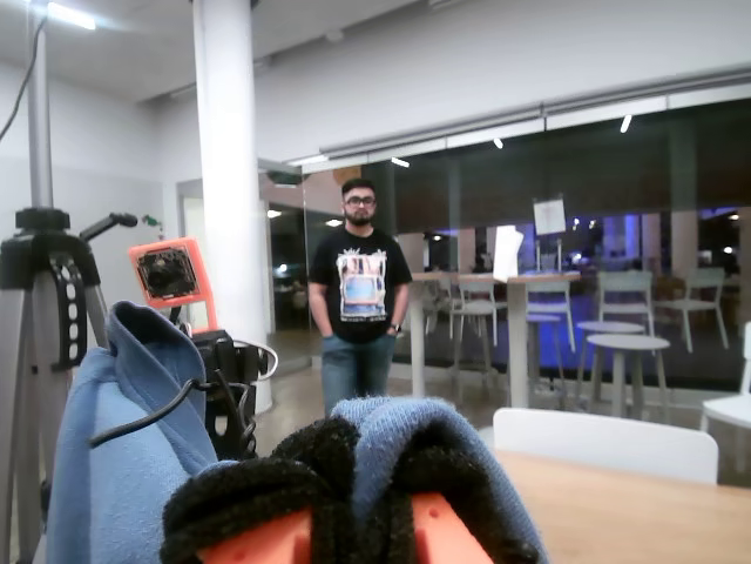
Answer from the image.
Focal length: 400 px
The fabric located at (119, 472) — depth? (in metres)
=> around 0.178 metres
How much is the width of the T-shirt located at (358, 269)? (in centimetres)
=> around 39.6 centimetres
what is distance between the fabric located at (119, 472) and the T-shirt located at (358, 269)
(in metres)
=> around 1.551 metres
